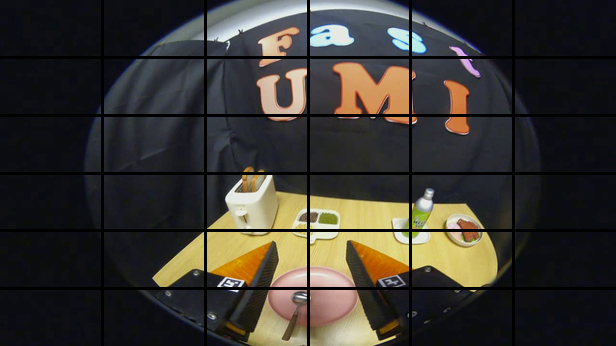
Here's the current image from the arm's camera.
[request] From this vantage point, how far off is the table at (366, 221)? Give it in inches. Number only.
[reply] 21.4
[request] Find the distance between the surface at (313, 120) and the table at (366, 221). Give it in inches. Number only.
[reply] 21.4
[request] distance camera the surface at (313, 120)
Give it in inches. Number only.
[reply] 26.6
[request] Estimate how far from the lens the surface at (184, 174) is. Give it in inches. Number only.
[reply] 26.7
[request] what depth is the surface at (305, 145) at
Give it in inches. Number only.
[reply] 29.5
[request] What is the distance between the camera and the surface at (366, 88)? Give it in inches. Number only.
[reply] 20.4
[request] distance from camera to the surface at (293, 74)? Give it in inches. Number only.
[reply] 22.7
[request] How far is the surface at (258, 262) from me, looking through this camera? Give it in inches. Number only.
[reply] 3.8
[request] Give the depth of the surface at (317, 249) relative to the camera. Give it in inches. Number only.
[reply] 16.9
